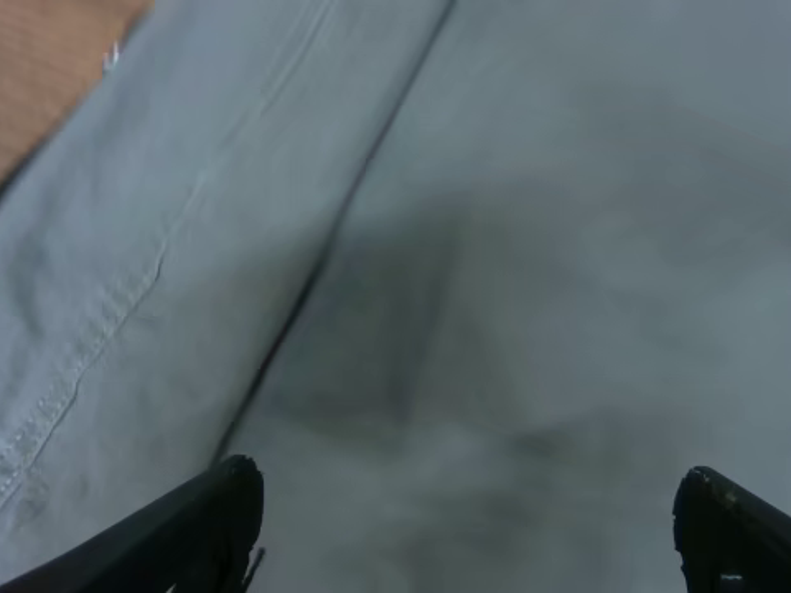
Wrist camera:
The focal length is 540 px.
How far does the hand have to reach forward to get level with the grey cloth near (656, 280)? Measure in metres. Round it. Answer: approx. 0.06 m
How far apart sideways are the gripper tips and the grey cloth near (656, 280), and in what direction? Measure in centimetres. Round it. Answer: 5 cm to the right
